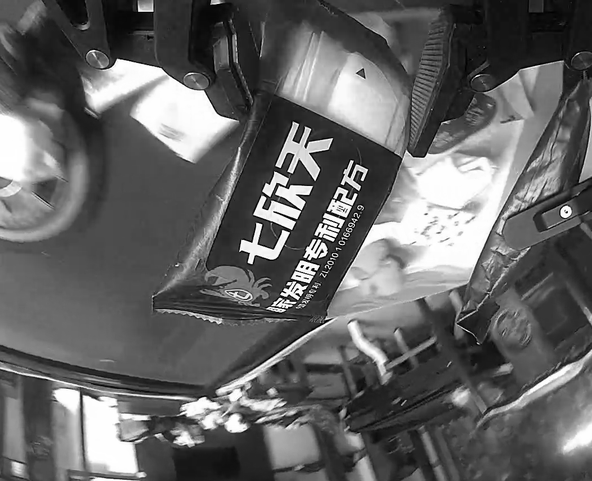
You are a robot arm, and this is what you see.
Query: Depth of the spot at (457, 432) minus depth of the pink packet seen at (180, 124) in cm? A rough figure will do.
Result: 236
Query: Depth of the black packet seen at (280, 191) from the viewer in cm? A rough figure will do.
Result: 10
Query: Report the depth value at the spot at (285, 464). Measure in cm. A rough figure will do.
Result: 234
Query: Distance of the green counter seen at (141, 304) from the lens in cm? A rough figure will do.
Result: 38
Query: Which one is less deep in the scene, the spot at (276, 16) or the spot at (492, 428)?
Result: spot at (276, 16)
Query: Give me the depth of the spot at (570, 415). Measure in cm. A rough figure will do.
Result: 180
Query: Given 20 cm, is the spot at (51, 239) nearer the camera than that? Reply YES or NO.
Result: NO
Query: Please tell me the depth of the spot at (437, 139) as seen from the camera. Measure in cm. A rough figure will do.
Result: 24
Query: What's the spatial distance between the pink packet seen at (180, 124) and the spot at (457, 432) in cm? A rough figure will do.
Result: 335
